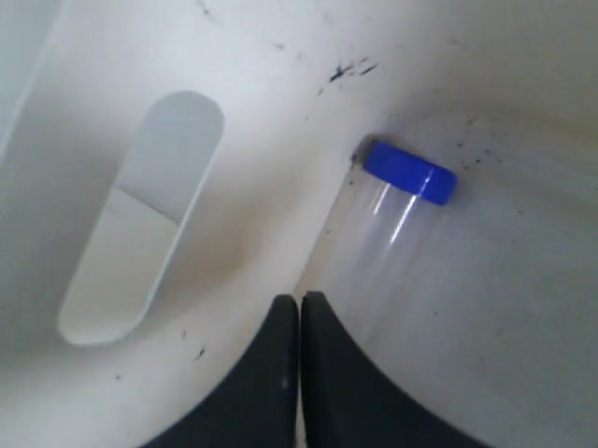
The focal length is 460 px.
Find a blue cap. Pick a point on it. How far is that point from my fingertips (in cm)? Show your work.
Where the fingertips would meet: pixel (303, 333), depth ≈ 12.0 cm
Blue cap: pixel (414, 175), depth ≈ 16.8 cm
Ahead = object depth - fingertip depth = 16.8 - 12.0 = 4.8 cm
Right of the fingertips ≈ 4.1 cm
Down from the fingertips ≈ -4.4 cm
Total distance = √(ahead² + right² + down²) = √(4.8² + 4.1² + (-4.4)²) = 7.7 cm
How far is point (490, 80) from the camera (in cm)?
14.0
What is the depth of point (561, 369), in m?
0.153
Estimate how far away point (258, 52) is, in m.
0.121
